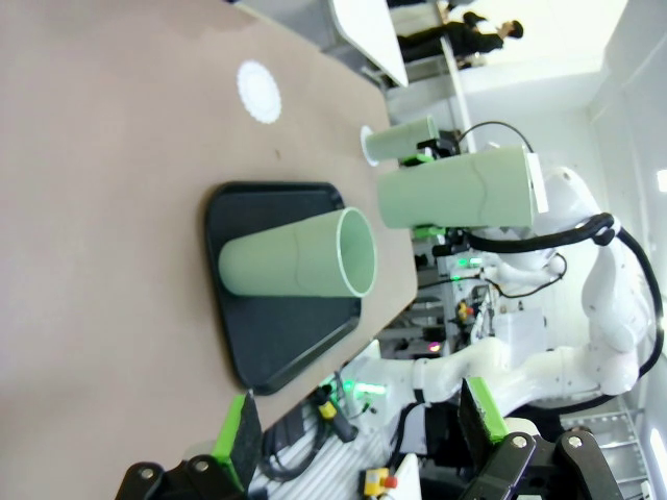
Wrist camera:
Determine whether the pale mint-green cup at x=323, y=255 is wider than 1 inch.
yep
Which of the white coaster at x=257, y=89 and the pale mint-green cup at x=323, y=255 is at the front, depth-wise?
I'd say the pale mint-green cup.
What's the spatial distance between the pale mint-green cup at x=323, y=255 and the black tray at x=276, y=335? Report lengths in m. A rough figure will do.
Best guess: 0.20 metres.
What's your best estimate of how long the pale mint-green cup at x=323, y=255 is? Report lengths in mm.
It measures roughly 171 millimetres.
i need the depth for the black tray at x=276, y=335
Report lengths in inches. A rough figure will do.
It's roughly 19 inches from the lens.
